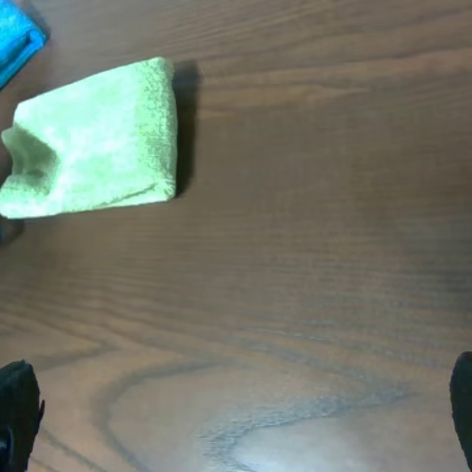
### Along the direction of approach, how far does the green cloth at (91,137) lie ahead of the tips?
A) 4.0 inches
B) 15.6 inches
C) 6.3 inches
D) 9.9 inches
D) 9.9 inches

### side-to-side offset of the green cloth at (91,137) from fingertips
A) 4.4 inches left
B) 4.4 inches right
A) 4.4 inches left

